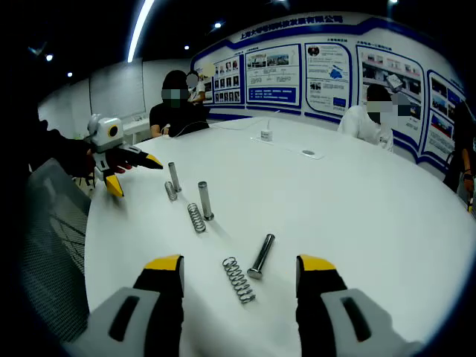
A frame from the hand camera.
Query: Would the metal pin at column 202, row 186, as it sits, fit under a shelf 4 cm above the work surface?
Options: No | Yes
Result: No
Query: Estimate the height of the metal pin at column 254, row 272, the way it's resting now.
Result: 1.6 cm.
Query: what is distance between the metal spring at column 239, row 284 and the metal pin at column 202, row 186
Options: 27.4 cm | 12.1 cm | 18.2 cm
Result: 12.1 cm
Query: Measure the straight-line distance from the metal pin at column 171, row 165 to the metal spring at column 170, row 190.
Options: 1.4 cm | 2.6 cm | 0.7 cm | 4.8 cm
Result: 4.8 cm
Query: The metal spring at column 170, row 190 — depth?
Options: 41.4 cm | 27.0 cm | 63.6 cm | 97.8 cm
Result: 27.0 cm
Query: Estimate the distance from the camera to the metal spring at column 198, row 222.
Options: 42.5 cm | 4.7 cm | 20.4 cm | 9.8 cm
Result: 20.4 cm
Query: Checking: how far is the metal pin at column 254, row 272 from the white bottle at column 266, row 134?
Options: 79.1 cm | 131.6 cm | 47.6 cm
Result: 47.6 cm
